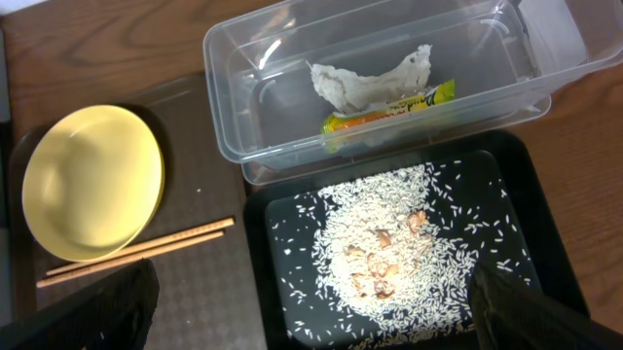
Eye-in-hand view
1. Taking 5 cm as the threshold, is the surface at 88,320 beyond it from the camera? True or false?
true
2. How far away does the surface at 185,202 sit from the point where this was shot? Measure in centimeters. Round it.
about 37 cm
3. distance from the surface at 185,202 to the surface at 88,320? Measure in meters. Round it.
about 0.31 m
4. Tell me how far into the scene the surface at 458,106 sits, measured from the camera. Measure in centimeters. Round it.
about 25 cm
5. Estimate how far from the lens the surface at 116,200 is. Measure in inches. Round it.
about 15 in
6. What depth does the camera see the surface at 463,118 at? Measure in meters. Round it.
about 0.30 m
